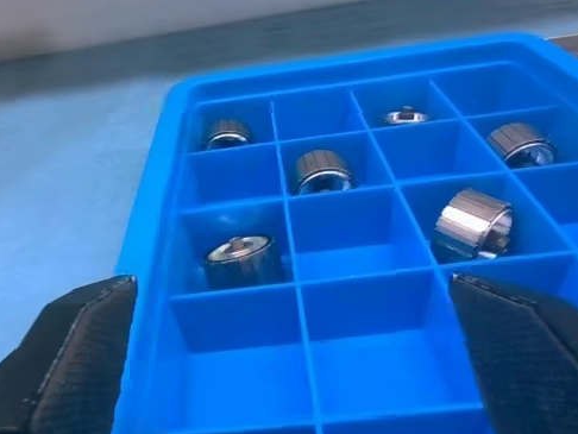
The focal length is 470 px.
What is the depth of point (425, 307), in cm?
18.0
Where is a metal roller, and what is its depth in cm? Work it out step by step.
Pixel: (472, 228)
Endpoints: (438, 218), (507, 242)
Size in pixels = √((507 - 438)² + (242 - 218)²) = 73 px
Physical size ≈ 3.1 cm
Distance = focal length × physical size / size in pixels = 470 × 3.1 / 73 = 20.0 cm
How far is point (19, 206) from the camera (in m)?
0.339
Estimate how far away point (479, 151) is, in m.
0.235
